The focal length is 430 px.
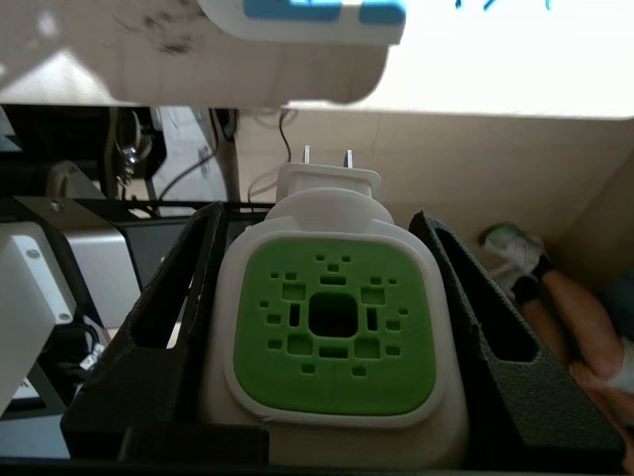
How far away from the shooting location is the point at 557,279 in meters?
1.28

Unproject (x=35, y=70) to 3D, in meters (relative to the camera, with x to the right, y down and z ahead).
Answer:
(-0.115, -0.068, 0.164)

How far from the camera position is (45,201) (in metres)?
0.35

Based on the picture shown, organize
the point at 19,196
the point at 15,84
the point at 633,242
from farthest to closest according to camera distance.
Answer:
the point at 633,242, the point at 19,196, the point at 15,84

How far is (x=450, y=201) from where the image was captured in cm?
121.5

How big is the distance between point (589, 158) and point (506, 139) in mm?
266

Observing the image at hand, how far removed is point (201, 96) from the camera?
0.19 meters

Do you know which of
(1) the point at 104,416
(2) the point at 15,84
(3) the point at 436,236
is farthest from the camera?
(2) the point at 15,84

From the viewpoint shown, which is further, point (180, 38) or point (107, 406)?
point (180, 38)

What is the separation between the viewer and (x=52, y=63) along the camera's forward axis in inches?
6.42

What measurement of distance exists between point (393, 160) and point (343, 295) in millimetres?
1033

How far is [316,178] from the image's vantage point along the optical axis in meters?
0.12

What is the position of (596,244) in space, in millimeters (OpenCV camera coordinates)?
(801, 20, 1275)

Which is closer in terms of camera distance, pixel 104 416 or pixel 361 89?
pixel 104 416

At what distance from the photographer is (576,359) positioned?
1.21 m

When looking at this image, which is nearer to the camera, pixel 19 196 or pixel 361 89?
pixel 361 89

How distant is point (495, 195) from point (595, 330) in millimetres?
434

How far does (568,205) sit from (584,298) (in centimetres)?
27.1

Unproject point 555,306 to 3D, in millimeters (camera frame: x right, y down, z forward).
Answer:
(687, 198, 1272)

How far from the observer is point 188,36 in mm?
166

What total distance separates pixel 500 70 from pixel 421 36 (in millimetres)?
72

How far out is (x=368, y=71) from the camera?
19.7 cm

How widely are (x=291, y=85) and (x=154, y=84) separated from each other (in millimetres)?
61
